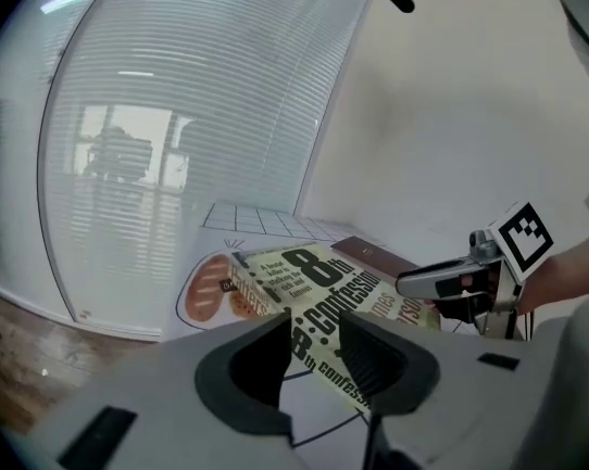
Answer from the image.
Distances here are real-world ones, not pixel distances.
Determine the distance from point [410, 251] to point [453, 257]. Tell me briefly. Roughly 0.147 meters in a straight line.
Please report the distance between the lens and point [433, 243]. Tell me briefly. Approximately 0.403 meters.
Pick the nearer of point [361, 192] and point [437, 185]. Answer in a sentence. The closer one is point [437, 185].
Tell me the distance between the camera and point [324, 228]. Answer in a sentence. I'd estimate 0.564 meters.
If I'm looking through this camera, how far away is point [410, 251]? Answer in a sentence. The depth is 0.473 meters.
